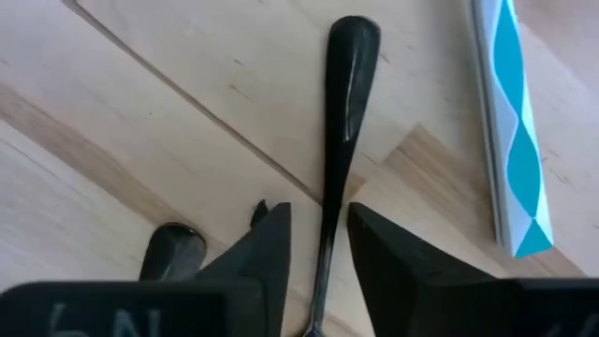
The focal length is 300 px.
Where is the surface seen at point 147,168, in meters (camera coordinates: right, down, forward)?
(-0.048, 0.000, 0.098)

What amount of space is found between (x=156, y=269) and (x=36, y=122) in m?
0.060

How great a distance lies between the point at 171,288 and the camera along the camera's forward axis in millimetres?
34

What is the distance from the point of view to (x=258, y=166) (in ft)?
0.321

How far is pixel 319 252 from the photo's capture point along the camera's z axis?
0.104 m

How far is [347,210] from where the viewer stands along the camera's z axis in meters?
0.101

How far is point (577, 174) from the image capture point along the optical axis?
0.100m

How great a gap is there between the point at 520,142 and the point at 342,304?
79 millimetres

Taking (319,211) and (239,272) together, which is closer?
(239,272)

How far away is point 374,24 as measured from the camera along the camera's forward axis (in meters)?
0.087

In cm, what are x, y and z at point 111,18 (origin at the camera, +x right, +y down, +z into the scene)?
(-5.3, -4.3, 8.7)

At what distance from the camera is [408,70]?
91 mm

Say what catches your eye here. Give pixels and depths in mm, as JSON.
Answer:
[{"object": "blue-patterned handle", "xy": [511, 131], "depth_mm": 89}]

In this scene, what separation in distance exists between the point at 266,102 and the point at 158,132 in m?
0.035

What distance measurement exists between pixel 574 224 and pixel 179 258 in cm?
13.6

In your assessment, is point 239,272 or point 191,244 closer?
point 239,272

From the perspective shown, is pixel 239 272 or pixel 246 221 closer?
pixel 239 272

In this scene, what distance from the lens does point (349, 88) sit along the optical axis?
9.0 centimetres
